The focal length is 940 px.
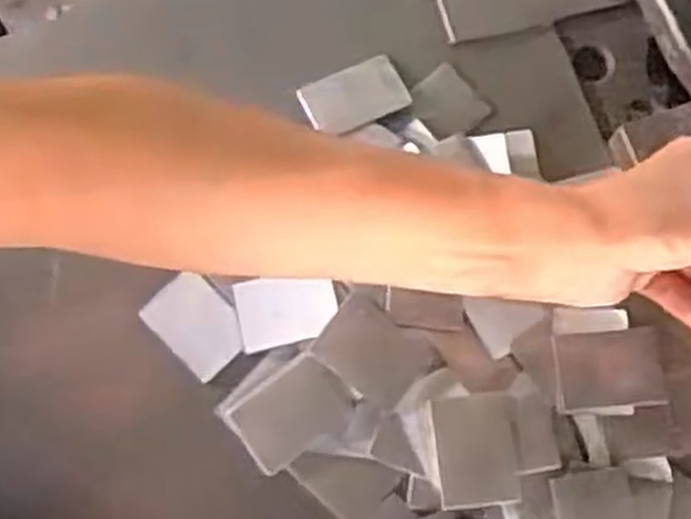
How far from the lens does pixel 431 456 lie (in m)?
0.421

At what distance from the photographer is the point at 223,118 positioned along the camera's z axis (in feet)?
1.058

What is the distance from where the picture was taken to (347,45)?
1.561 feet

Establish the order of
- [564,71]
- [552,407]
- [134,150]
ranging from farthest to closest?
[564,71] > [552,407] > [134,150]

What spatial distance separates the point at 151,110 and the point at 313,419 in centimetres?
16.9

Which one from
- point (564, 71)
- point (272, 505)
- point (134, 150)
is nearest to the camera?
point (134, 150)

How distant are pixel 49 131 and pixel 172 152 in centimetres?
4.0

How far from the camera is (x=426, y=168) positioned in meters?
0.329

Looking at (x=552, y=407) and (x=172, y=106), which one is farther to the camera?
(x=552, y=407)

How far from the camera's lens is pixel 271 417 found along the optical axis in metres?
0.425

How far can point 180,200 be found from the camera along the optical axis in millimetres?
318

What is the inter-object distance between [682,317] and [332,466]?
0.544ft

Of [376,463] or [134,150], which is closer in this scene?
[134,150]

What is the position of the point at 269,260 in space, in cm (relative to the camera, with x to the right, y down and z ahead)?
(-2.7, 0.0, 33.4)

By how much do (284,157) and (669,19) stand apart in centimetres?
22.6

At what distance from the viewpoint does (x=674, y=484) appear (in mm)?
424

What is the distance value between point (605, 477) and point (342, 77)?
228 mm

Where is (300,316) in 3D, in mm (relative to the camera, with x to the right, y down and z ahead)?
(-21, 26, 432)

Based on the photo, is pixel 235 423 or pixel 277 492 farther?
pixel 277 492

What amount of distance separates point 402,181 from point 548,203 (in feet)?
0.173

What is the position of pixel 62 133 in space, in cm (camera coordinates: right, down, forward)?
(-9.2, -4.1, 30.3)

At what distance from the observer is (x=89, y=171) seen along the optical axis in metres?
0.307

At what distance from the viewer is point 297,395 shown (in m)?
0.425
